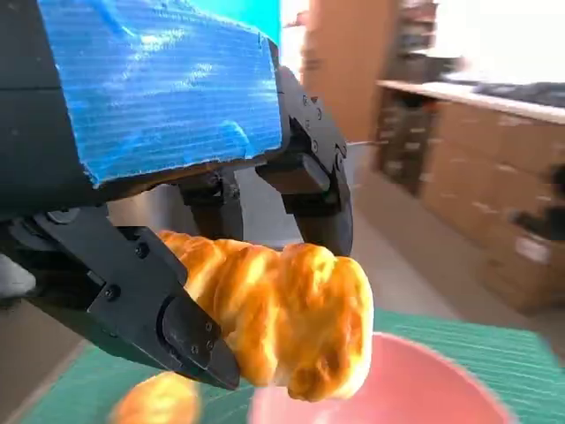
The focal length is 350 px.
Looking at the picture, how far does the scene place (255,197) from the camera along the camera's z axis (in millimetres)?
1055

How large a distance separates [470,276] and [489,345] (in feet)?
5.775

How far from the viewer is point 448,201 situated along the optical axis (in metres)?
2.577

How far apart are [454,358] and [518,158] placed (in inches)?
79.75

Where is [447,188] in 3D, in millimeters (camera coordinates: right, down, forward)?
(1241, -192, 2579)

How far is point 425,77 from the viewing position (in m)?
3.025

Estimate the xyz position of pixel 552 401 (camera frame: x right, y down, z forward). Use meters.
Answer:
(0.310, 0.214, 0.394)

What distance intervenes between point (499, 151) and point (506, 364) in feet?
6.835

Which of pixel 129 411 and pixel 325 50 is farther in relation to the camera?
pixel 325 50

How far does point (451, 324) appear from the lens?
0.499 metres

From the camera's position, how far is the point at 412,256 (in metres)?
2.170

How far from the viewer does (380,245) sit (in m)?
2.273

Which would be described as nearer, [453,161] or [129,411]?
[129,411]

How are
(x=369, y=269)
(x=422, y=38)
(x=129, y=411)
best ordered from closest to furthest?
1. (x=129, y=411)
2. (x=369, y=269)
3. (x=422, y=38)

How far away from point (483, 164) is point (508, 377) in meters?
2.173

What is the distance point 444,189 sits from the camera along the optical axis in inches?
102.78

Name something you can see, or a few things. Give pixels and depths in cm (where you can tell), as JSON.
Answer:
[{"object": "bowl", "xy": [441, 389], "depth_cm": 31.5}, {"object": "bread", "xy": [282, 319]}]

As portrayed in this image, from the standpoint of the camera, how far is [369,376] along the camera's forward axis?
0.339 meters
